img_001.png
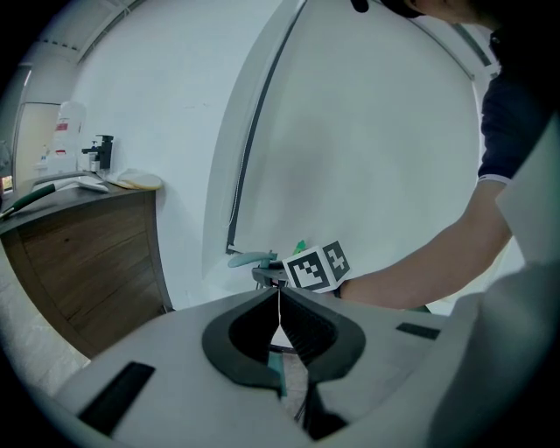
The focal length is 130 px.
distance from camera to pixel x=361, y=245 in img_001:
57.0 centimeters
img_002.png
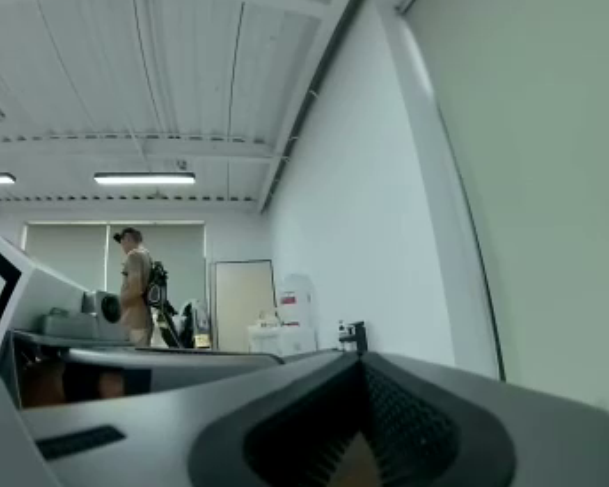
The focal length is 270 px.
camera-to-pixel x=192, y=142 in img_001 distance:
31.8 centimeters
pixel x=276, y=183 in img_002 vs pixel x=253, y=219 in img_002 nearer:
pixel x=276, y=183 in img_002
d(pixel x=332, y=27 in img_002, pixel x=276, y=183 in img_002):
285.3 centimeters
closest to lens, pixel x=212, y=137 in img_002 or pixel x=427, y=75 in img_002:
pixel x=427, y=75 in img_002
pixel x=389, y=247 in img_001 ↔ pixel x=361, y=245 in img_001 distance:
17.0 centimeters
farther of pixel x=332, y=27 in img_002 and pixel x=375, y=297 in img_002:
pixel x=332, y=27 in img_002
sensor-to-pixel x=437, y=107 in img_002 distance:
105.8 centimeters
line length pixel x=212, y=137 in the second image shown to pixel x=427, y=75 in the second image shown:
281.1 centimeters
